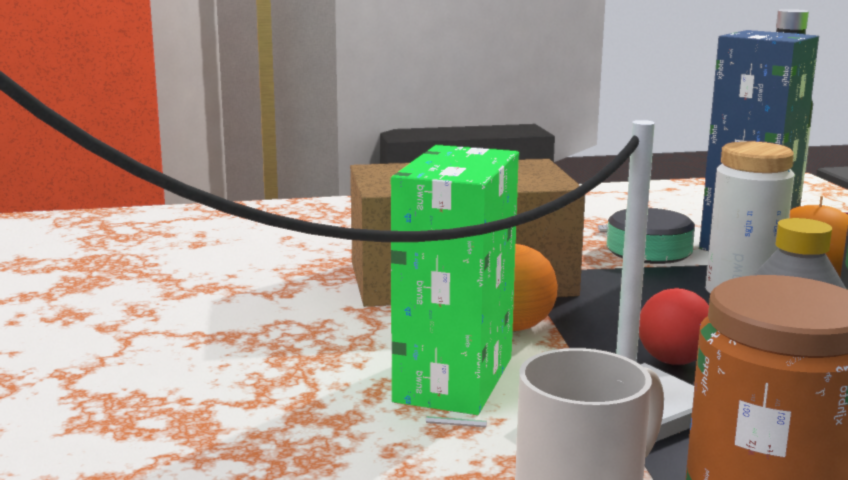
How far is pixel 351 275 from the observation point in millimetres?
958

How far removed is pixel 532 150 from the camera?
407.8cm

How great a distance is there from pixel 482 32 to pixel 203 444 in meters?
4.111

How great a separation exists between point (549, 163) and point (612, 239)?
108mm

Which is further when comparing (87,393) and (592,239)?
(592,239)

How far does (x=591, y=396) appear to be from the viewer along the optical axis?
1.908 ft

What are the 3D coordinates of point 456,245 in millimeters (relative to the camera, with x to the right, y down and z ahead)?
(21, 4, 661)

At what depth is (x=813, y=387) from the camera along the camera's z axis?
487 mm

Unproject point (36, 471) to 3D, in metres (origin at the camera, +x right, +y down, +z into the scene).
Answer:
(-0.235, 0.140, 0.621)

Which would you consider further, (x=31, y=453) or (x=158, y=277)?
(x=158, y=277)

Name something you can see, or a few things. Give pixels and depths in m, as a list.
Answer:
- ball (672,325): 0.742 m

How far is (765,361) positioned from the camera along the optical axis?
49.2 centimetres

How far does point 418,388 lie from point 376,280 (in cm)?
18.9

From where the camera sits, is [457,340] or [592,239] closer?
[457,340]

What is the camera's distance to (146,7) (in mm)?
2440

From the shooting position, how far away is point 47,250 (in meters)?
1.022

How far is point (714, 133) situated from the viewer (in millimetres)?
997

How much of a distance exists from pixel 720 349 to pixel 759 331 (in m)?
0.024
